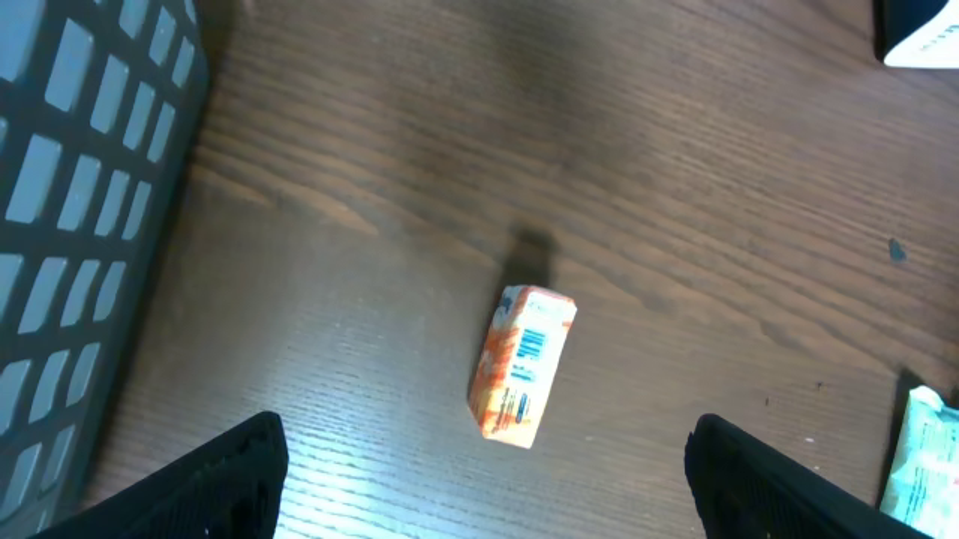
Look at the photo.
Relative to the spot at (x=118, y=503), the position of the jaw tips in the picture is higher.
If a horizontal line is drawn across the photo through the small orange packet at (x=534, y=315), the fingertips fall below it.
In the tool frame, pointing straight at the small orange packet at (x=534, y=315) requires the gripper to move down.
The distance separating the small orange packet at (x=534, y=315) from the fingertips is 139 millimeters.
